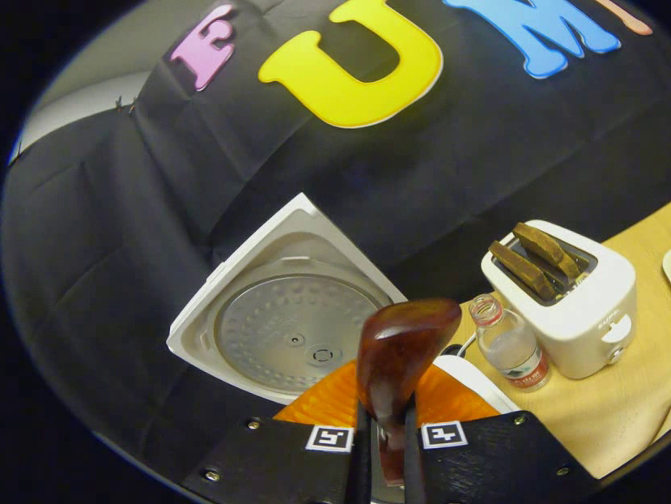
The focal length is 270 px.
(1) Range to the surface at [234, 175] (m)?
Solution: The camera is 0.56 m from the surface at [234, 175].
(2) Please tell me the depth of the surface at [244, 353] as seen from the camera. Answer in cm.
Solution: The depth is 23 cm.
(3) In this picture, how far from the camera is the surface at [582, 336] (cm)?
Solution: Its depth is about 14 cm.
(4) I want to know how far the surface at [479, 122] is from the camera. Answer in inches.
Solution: It's roughly 14 in from the lens.
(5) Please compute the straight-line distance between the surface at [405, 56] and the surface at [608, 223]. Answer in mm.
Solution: Roughly 556 mm.
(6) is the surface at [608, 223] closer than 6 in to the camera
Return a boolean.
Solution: false
